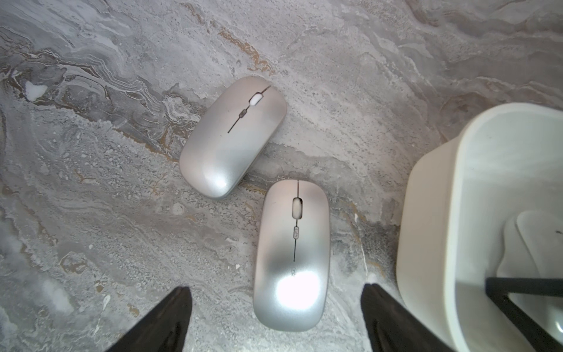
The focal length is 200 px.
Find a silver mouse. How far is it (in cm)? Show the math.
Pixel: (239, 122)
Edge pixels: (193, 187), (268, 82)
Apparent size = √((268 − 193)² + (187 − 82)²) = 129 px
True size ≈ 10.8 cm
Depth = focal length × true size ÷ apparent size = 200 × 10.8 ÷ 129 = 16.7 cm
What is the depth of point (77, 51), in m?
0.195
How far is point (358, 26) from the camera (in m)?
0.209
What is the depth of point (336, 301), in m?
0.164
